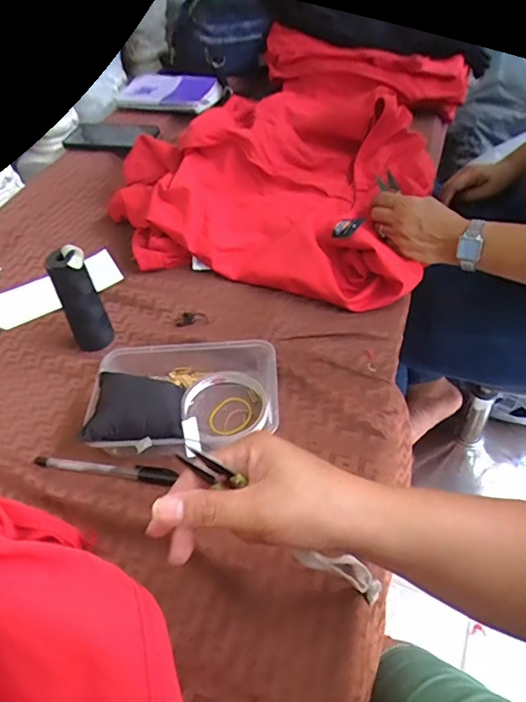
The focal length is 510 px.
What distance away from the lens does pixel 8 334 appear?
0.592 metres

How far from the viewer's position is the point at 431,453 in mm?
1134

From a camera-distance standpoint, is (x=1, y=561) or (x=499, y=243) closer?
(x=1, y=561)

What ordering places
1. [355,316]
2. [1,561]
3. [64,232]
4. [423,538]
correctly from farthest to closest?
[64,232], [355,316], [423,538], [1,561]

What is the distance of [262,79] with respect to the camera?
1.038 metres

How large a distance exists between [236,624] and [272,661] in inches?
1.33

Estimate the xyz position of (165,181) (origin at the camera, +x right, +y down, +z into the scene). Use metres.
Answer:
(-0.127, -0.221, 0.660)

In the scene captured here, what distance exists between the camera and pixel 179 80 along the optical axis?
1012mm

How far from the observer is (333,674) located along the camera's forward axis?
33.7cm

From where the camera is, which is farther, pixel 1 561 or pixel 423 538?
pixel 423 538

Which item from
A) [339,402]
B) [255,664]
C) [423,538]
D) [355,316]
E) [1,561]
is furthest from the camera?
[355,316]

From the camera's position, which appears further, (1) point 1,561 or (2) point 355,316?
(2) point 355,316

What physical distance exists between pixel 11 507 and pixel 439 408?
0.805 meters

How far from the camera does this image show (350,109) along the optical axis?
84.6 cm

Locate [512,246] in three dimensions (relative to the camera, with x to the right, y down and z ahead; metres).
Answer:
(0.288, -0.121, 0.586)

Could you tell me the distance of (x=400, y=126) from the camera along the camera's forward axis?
0.807 meters

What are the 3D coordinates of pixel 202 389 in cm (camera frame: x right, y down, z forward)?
(-6.1, 3.9, 51.3)

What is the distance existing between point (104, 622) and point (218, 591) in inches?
5.92

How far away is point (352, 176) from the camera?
0.787 meters

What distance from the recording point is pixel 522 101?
4.312ft

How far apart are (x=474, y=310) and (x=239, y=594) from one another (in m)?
0.473

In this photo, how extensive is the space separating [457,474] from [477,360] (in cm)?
47.4

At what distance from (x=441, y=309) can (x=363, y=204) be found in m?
0.179
